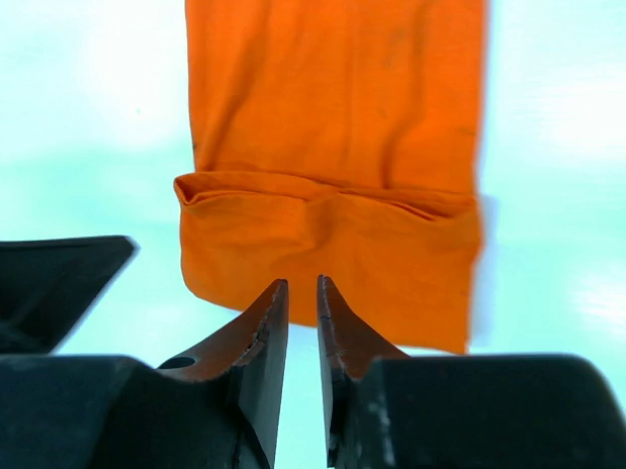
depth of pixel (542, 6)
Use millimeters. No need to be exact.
Approx. 193 mm
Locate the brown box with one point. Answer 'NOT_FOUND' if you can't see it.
NOT_FOUND
